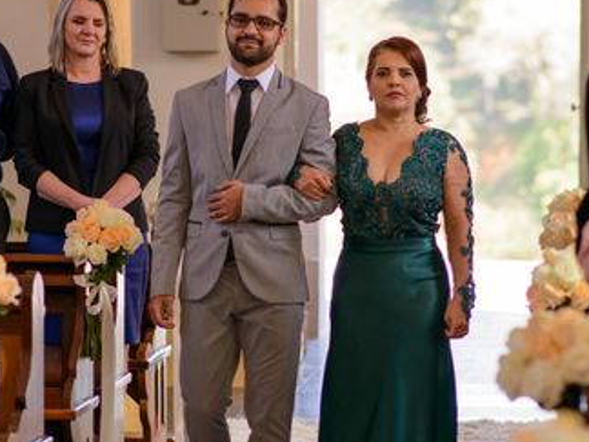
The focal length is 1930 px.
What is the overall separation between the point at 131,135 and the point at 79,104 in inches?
9.9

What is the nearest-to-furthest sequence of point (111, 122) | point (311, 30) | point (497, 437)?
point (111, 122) → point (497, 437) → point (311, 30)

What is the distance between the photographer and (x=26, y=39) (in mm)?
11148

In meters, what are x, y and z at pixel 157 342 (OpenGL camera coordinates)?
(-0.62, -0.55, -8.62)

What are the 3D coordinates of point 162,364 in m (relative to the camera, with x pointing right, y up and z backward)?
(-0.59, -0.65, -8.64)

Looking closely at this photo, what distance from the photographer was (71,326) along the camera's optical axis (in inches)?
275

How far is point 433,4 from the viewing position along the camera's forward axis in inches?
1041

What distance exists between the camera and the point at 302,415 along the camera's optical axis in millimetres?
10469

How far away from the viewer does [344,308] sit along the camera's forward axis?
659cm

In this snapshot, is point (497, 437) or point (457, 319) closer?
point (457, 319)

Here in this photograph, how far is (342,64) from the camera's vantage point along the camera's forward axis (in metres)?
25.5

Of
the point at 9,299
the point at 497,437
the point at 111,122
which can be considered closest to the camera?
the point at 9,299

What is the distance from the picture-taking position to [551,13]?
84.0 ft

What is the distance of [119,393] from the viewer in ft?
24.8

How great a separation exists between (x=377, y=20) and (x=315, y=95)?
1991 centimetres

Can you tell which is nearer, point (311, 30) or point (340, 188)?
point (340, 188)

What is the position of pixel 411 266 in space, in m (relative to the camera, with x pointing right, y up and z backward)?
(0.40, -0.15, -6.53)

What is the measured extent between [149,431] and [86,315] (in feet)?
4.02

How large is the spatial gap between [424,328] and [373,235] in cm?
36

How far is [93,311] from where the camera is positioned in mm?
7111

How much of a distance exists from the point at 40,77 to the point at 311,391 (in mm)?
4052

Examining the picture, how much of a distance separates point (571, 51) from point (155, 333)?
17.9m

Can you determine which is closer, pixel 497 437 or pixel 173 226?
pixel 173 226
